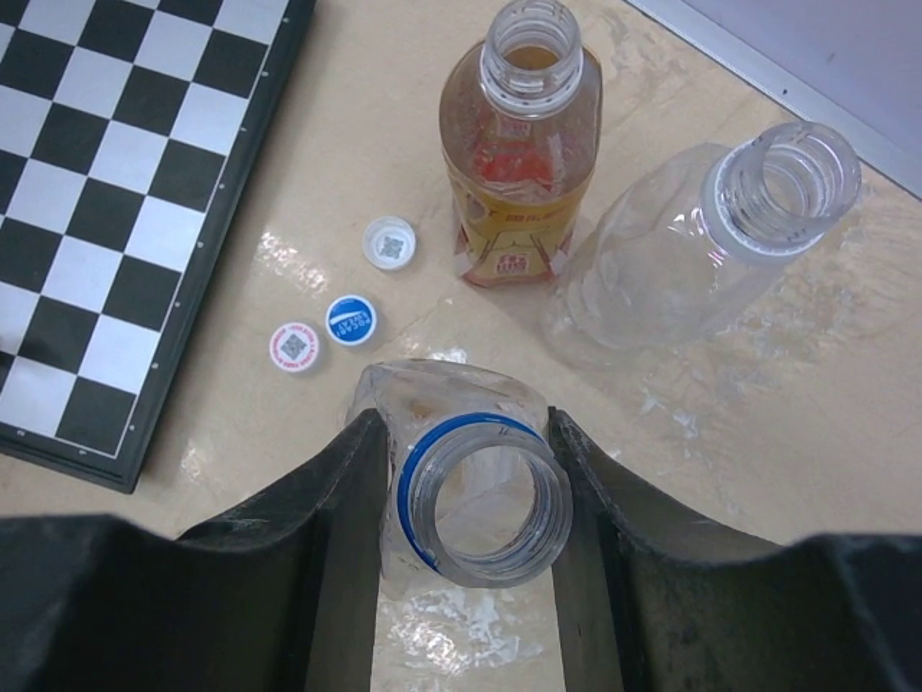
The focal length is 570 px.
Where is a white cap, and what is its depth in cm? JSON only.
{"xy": [389, 241], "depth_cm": 32.6}
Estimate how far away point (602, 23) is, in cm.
35.2
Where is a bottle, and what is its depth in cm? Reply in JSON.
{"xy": [520, 108], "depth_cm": 17.0}
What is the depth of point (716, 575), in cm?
4.6
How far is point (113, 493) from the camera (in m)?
0.32
